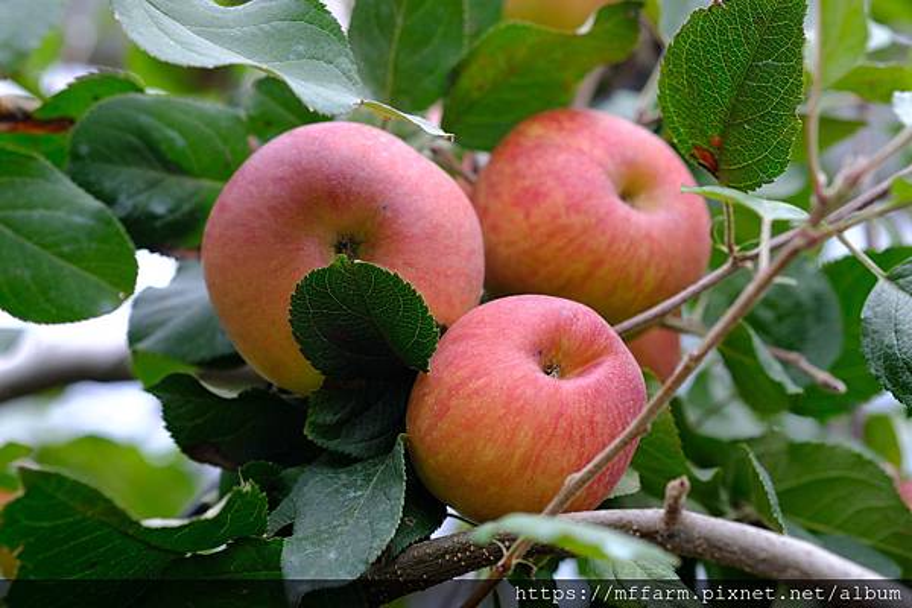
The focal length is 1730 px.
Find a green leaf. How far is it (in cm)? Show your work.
Location: (573, 538)
Opposite edges: (476, 528), (677, 560)
Size in pixels = √((677 − 476)² + (560 − 528)²) = 204 px
True size ≈ 4.9 cm
Distance = focal length × true size ÷ size in pixels = 1730 × 4.9 ÷ 204 = 41.6 cm
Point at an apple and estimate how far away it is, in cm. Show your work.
Location: (330, 222)
Opposite edges: (205, 277), (464, 195)
Size in pixels = √((464 − 205)² + (277 − 195)²) = 272 px
True size ≈ 8.8 cm
Distance = focal length × true size ÷ size in pixels = 1730 × 8.8 ÷ 272 = 56.0 cm
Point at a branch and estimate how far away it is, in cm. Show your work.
Location: (637, 523)
Opposite edges: (364, 578), (874, 573)
Size in pixels = √((874 − 364)² + (578 − 573)²) = 510 px
True size ≈ 13.8 cm
Distance = focal length × true size ÷ size in pixels = 1730 × 13.8 ÷ 510 = 46.8 cm
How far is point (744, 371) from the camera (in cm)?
68.0
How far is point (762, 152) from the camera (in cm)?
53.8
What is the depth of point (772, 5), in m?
0.525
